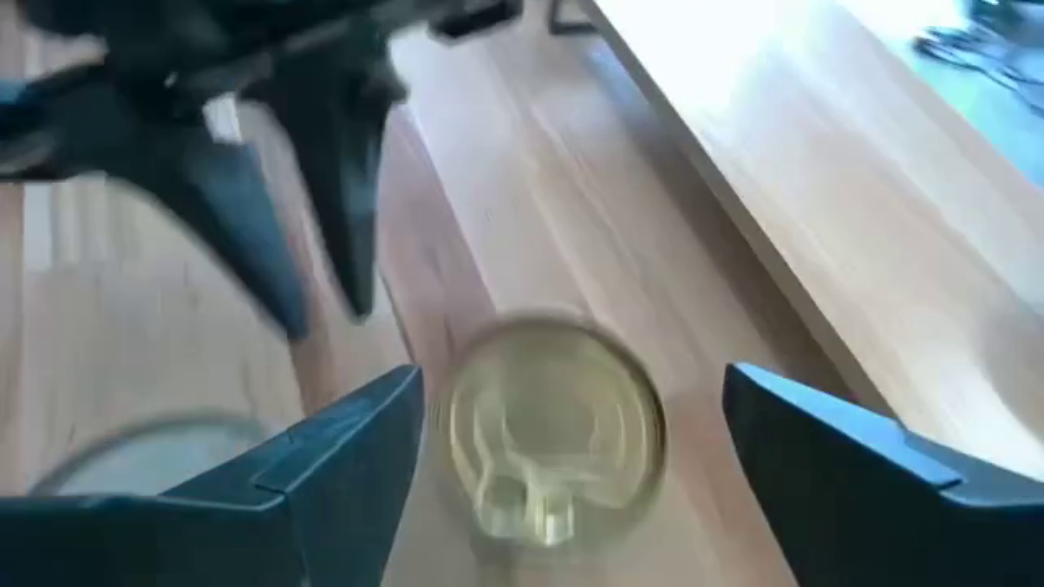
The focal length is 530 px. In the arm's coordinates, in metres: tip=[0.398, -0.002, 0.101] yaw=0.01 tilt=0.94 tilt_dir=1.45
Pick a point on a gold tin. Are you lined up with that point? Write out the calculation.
Gold tin: at (548, 431)
Where the gripper would land if it went straight down: (516, 485)
Offset right in the image ≈ 0.011 m
Offset up in the image ≈ 0.020 m
Image right, in the arm's axes = (cos(yaw), sin(yaw)) = (cos(0.01), sin(0.01)) = (1.000, 0.010)
Image up, in the arm's axes = (-sin(yaw), cos(yaw)) = (-0.010, 1.000)
Move = offset right × image right + offset up × image up = 0.011 × (1.000, 0.010) + 0.020 × (-0.010, 1.000) = (0.011, 0.020) m
Target = tip + move = (0.398, -0.002) + (0.011, 0.020) = (0.409, 0.018) m
Length of the move = √(0.011² + 0.020²) = 0.023 m
Lined up (within 0.02 m)? 0.023 ≥ 0.02, so no
